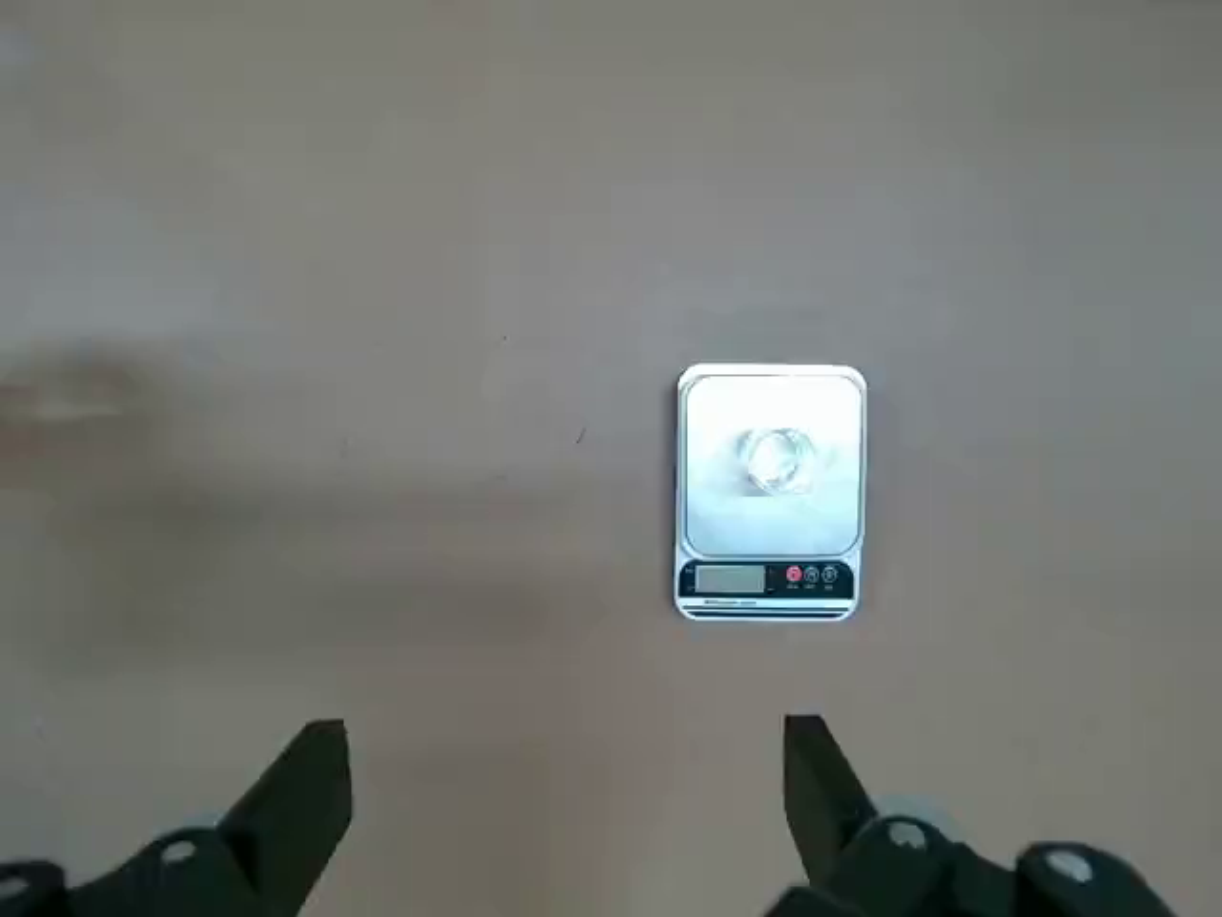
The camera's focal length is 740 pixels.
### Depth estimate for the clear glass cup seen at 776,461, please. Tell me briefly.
22.2in or so.

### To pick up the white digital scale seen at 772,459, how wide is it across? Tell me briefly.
Somewhere near 5.6in.

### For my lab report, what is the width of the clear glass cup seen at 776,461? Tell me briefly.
Around 2.3in, I'd say.

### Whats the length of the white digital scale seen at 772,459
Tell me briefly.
Around 7.9in, longest side.

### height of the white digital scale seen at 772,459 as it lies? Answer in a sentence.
It stands 1.4in high.

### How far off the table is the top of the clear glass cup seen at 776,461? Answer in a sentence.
Its top is 1.4in up.

